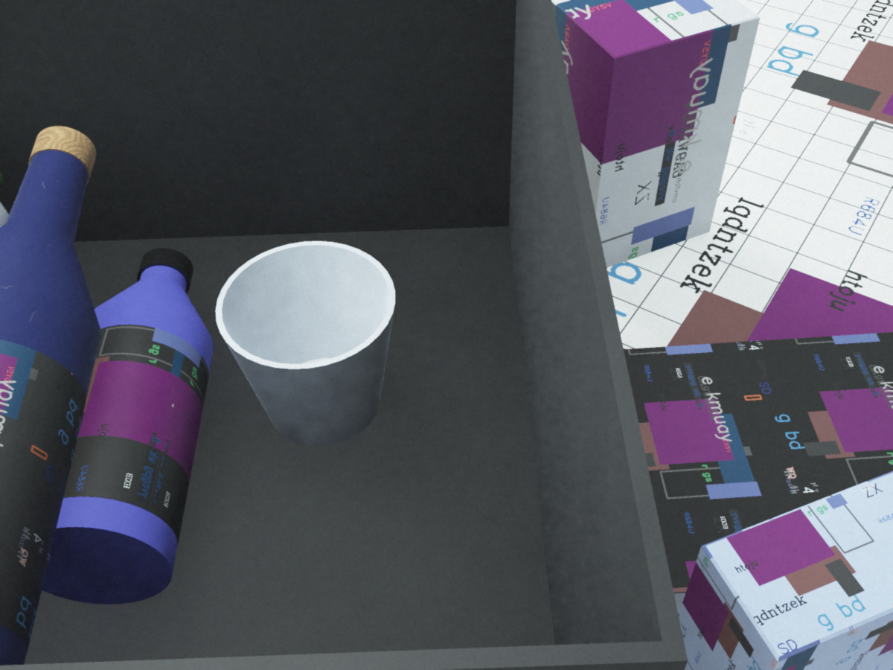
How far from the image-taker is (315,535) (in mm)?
480

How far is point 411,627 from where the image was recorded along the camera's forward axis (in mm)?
446

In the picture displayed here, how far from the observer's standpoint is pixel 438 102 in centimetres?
56.4

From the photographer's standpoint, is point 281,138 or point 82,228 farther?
point 82,228

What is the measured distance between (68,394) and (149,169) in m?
0.232

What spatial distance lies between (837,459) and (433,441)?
20.4 cm

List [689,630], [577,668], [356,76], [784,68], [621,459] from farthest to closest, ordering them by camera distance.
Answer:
[784,68]
[356,76]
[689,630]
[621,459]
[577,668]

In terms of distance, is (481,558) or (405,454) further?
(405,454)

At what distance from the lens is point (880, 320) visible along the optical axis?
57.5cm

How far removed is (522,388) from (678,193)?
16.1 centimetres

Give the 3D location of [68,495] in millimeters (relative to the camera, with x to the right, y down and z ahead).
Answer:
(-165, 70, 417)

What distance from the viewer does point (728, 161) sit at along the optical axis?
68.3 centimetres

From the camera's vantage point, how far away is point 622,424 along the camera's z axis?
9.94 inches

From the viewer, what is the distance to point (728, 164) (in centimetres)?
68.1

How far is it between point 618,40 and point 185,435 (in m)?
0.301

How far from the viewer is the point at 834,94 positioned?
736mm

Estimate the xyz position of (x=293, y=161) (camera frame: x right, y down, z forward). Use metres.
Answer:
(-0.094, -0.107, 0.593)

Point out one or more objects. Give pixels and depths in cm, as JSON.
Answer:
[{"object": "cup", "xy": [309, 326], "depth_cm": 54.0}, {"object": "box", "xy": [655, 111], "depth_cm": 53.3}]
